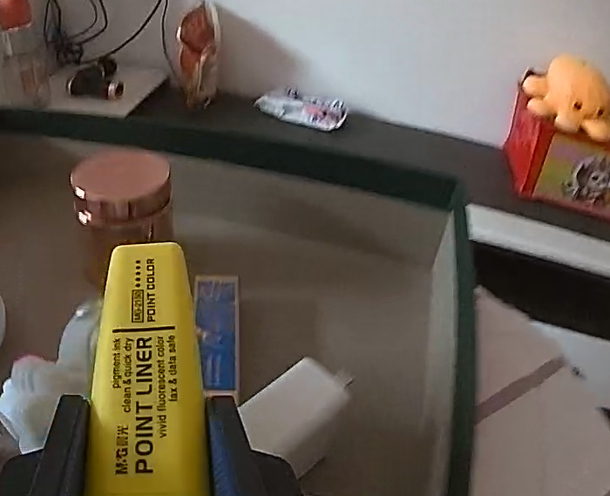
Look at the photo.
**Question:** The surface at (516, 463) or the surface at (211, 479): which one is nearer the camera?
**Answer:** The surface at (211, 479)

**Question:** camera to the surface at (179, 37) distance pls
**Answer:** Roughly 1033 millimeters

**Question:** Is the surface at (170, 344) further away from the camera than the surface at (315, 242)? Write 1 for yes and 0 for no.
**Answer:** 0

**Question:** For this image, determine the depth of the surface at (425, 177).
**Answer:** Roughly 256 millimeters

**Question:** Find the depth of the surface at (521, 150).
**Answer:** Roughly 1019 millimeters

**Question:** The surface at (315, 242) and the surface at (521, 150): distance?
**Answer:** Roughly 880 millimeters

